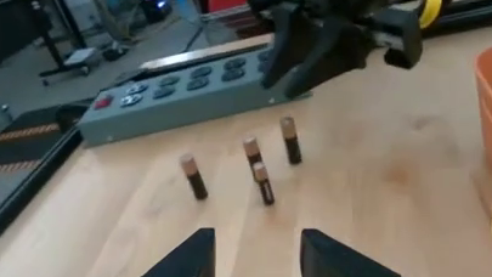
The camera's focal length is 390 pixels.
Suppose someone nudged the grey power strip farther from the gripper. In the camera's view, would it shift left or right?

Left

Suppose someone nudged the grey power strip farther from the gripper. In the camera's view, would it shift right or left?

Left

